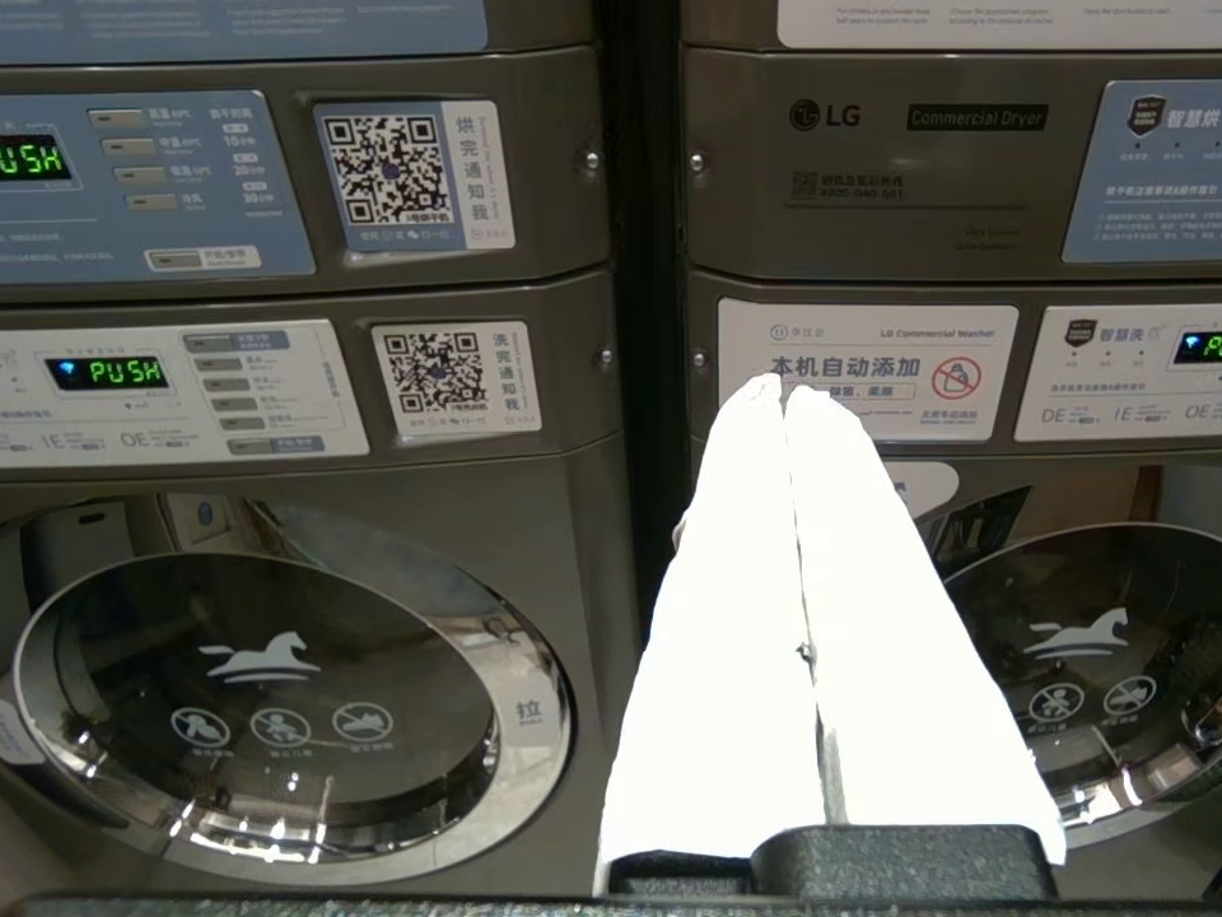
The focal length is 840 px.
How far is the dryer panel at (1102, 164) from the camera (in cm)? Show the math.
Real span ≈ 13.2 cm
Edges: (1102, 55), (1102, 280)
Span in pixels = 280 − 55 = 225 px
Depth = focal length × real span / span in pixels = 840 × 13.2 / 225 = 49.3 cm
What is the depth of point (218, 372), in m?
0.54
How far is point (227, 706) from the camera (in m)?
0.76
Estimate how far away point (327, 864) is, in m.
0.88
